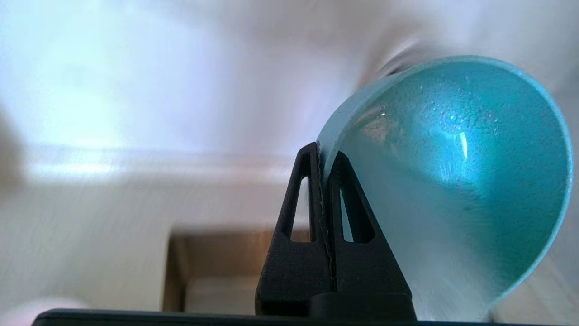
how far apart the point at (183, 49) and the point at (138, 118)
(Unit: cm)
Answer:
The vector from the point at (183, 49) to the point at (138, 118) has a length of 12.0 cm.
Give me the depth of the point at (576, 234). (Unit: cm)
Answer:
As far as I can tell, the point at (576, 234) is 46.9 cm from the camera.
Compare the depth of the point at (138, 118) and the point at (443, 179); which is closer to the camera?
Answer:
Weighing the point at (138, 118) against the point at (443, 179) for camera distance, the nearer is the point at (443, 179).
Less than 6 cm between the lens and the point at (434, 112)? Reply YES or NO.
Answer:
NO
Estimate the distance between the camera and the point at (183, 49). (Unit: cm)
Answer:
The estimated depth of the point at (183, 49) from the camera is 32.4 cm.
